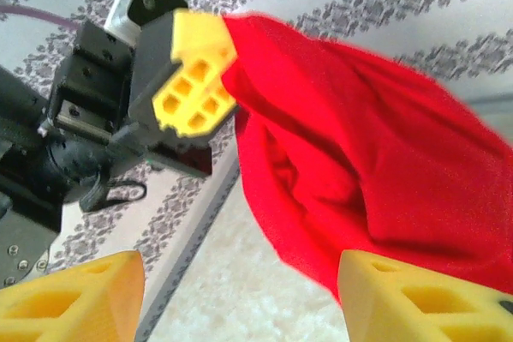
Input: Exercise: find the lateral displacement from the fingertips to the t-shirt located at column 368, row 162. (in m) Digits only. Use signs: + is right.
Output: 0.059
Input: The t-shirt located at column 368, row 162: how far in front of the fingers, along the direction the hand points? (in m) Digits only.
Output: 0.066
